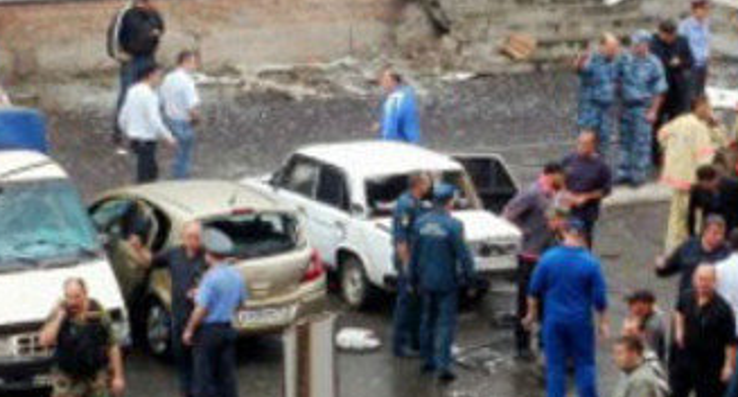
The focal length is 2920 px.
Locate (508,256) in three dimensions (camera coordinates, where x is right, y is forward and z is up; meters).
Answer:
(1.23, 25.65, -0.50)

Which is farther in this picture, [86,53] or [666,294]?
[86,53]

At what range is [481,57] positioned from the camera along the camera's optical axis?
119 ft

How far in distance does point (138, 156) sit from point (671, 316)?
21.4 feet

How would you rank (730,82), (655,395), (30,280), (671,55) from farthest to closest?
1. (730,82)
2. (671,55)
3. (30,280)
4. (655,395)

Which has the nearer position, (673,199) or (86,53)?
(673,199)

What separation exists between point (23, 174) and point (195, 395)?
2735 mm

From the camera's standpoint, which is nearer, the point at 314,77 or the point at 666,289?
the point at 666,289

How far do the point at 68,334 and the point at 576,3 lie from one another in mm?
16942

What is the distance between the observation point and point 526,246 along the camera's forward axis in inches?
979

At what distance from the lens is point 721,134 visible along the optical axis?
90.4 ft

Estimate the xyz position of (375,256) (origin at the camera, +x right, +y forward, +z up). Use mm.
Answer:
(60, 25757, -507)

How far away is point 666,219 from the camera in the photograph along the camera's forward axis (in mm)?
29785

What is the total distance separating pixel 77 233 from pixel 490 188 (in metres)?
4.97

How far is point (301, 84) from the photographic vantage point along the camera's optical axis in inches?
1392

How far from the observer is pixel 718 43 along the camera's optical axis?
37561 mm

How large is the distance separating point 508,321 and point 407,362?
1492mm

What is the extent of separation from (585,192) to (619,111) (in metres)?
3.91

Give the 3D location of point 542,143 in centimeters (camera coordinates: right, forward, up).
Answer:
(194, 3261, 62)

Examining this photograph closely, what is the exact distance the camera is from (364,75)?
3594 centimetres

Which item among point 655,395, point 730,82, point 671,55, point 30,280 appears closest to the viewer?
point 655,395

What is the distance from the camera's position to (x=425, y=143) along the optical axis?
3233 cm

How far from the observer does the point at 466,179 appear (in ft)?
86.3
